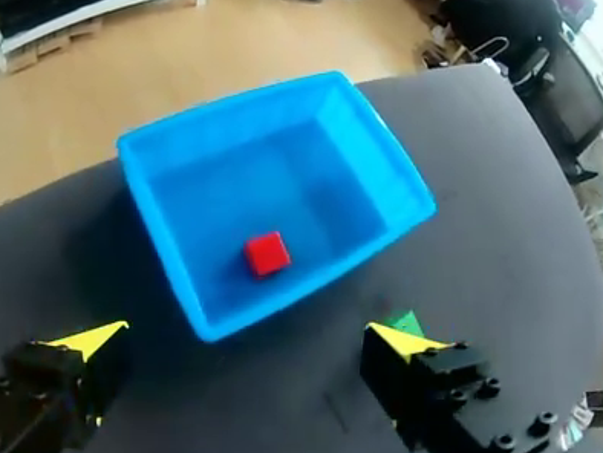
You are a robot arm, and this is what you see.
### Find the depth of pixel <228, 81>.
roughly 48.0 in

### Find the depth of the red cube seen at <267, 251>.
roughly 10.0 in

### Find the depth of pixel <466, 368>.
roughly 2.5 in

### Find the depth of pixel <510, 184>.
roughly 17.3 in

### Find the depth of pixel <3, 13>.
roughly 27.7 in

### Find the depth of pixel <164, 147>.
roughly 9.6 in

